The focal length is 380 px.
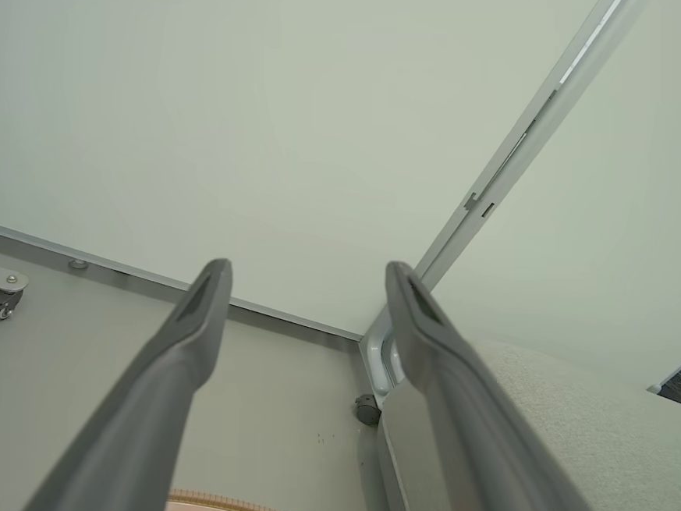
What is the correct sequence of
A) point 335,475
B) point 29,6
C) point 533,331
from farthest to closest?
point 533,331 > point 335,475 > point 29,6

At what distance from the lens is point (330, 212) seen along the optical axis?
75.7 cm

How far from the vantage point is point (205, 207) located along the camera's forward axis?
70.0cm

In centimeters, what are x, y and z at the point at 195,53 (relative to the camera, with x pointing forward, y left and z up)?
(56.4, 22.4, 31.6)

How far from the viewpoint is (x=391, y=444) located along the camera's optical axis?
2.136 ft

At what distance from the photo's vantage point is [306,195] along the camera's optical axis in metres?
0.727

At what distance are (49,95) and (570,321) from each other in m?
1.240

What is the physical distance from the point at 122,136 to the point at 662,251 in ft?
3.951

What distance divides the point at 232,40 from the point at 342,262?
1.523 feet

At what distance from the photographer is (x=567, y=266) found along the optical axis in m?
0.940

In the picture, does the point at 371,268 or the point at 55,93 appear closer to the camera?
the point at 55,93

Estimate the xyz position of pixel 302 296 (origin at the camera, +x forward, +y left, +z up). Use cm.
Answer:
(85.1, 8.5, -9.1)

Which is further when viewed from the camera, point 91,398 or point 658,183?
point 658,183

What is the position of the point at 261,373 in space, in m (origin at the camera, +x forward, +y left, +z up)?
(0.798, 0.166, -0.248)

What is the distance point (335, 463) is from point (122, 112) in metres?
0.725

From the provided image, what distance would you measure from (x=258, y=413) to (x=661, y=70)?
976mm

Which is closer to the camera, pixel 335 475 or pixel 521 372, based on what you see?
pixel 521 372

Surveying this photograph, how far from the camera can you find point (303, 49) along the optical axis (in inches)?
23.41

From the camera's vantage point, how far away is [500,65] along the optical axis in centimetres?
67.2

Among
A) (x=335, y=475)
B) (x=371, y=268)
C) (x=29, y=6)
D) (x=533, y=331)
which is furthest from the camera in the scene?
(x=533, y=331)

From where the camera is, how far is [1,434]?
1.522ft

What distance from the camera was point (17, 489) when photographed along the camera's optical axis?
1.404ft

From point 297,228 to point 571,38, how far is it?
0.577 meters
